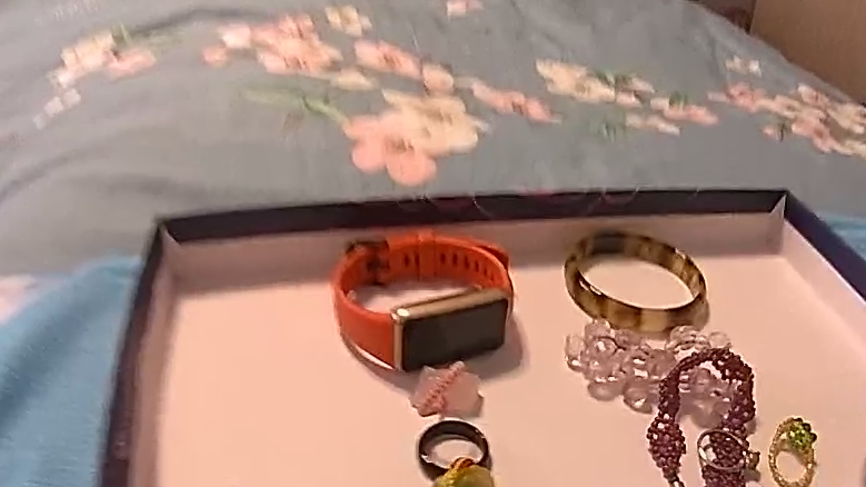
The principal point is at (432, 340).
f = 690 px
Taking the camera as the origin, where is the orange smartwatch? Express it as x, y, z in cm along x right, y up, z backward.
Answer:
(0.2, -0.4, -23.1)
